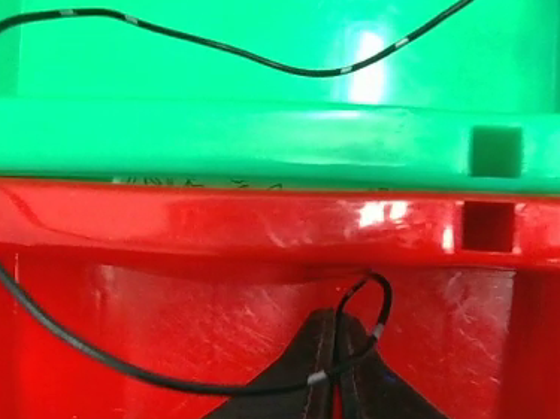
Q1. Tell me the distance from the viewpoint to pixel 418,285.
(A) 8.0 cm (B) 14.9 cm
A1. (B) 14.9 cm

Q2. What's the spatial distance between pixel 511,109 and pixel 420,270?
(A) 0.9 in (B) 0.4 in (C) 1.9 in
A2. (C) 1.9 in

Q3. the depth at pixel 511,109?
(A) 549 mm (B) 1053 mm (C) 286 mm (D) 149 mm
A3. (D) 149 mm

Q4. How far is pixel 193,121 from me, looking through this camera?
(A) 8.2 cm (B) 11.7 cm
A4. (A) 8.2 cm

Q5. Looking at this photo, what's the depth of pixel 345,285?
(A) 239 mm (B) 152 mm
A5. (B) 152 mm

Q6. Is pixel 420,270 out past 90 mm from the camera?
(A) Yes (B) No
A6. (A) Yes

